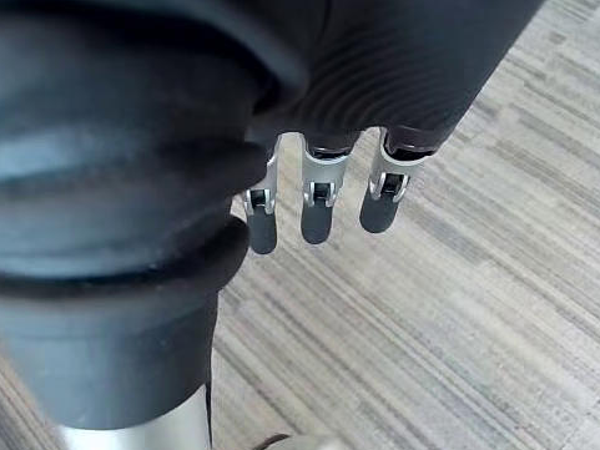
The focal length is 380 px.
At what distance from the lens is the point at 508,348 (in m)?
0.515

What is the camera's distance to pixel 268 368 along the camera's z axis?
509mm

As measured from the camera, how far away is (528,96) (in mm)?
679

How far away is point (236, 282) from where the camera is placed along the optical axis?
0.563m

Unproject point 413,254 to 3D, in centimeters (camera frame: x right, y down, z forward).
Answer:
(17.1, 4.7, 57.4)

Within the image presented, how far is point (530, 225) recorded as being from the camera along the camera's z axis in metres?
0.587

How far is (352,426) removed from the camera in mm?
476

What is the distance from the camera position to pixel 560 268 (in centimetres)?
55.9

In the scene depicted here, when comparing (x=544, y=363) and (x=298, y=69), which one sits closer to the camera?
(x=298, y=69)

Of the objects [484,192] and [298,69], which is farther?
[484,192]

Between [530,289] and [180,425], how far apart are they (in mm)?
598

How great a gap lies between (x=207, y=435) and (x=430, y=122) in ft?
0.295

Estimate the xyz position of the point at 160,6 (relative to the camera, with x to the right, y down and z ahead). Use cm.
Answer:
(-1.6, -2.4, 4.4)

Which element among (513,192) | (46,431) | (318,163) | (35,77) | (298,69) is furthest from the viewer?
(513,192)

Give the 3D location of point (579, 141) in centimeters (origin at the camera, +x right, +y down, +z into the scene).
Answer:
(44.5, -13.0, 64.1)

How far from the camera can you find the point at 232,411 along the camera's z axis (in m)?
0.485

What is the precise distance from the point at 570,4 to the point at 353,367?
0.767 m

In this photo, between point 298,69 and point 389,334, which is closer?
point 298,69

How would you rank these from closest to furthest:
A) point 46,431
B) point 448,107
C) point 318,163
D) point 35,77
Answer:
point 35,77 < point 448,107 < point 318,163 < point 46,431

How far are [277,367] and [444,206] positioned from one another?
0.355 meters

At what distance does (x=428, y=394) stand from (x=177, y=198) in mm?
533

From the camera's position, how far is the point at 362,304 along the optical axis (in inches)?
21.43
